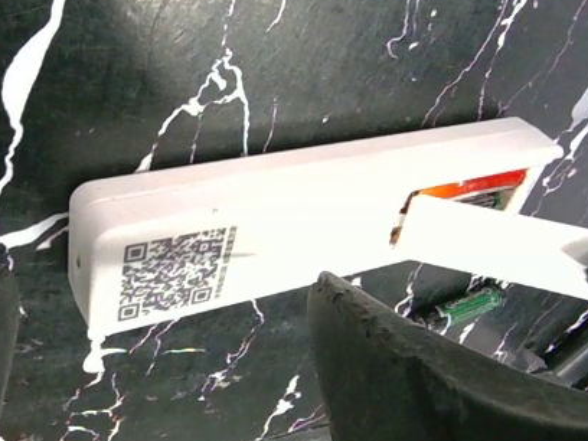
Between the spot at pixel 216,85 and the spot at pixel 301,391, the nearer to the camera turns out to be the spot at pixel 216,85.
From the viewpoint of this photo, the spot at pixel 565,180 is 268 millimetres away.
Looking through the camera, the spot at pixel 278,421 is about 283 millimetres away.
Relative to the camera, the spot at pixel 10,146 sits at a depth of 125 millimetres.
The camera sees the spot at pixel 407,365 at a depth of 95 millimetres.
